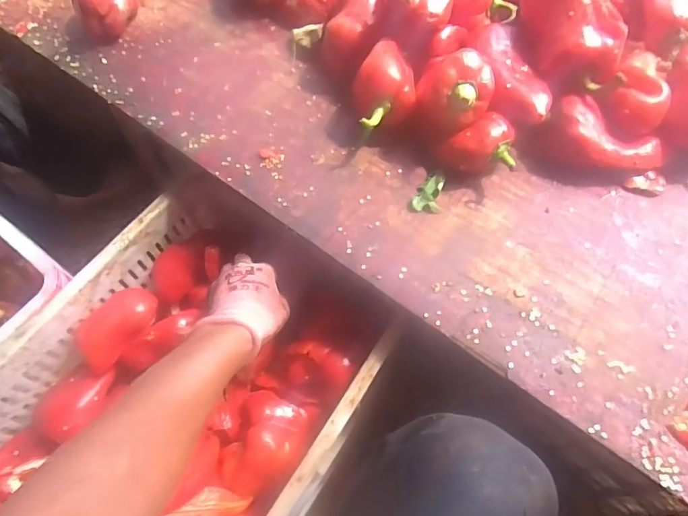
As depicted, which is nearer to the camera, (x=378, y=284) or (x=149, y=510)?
(x=149, y=510)

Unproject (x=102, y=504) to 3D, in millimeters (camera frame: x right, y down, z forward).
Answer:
(-141, 144, 269)

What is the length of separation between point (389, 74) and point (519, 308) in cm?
28.1

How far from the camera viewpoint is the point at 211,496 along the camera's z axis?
48.6cm

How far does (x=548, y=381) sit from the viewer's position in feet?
1.331

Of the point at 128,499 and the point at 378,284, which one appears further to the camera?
the point at 378,284

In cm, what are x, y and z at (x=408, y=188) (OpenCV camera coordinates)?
(7.1, -7.7, 51.3)

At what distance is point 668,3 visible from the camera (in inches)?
18.83

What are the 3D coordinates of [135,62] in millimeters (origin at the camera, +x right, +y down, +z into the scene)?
(-289, -271, 640)

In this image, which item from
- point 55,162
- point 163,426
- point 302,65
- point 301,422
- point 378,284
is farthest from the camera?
point 55,162

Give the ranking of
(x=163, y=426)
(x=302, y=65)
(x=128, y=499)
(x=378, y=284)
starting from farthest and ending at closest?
(x=302, y=65), (x=378, y=284), (x=163, y=426), (x=128, y=499)

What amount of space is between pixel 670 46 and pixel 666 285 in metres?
0.254

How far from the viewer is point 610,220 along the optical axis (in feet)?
1.597

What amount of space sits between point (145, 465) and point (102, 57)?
0.578 m

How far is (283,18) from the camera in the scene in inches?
25.85

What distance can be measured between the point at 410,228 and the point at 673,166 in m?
0.305

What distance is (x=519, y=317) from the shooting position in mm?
437

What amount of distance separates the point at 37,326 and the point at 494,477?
19.90 inches

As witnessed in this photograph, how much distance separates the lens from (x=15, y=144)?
753 millimetres

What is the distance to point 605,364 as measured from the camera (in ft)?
1.348

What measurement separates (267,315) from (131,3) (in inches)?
20.38

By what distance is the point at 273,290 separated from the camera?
1.642ft

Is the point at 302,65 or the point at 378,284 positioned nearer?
the point at 378,284
